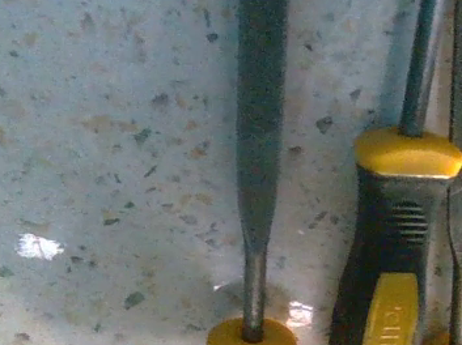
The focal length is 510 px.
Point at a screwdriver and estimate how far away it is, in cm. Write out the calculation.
Position in the image: (406, 165)
Edges: (356, 159), (448, 181)
Span in pixels = √((448 − 356)² + (181 − 159)²) = 95 px
True span ≈ 1.5 cm
Depth = focal length × true span ÷ span in pixels = 510 × 1.5 ÷ 95 = 8.1 cm
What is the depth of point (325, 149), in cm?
8.8
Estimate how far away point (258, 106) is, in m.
0.082
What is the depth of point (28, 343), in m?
0.100
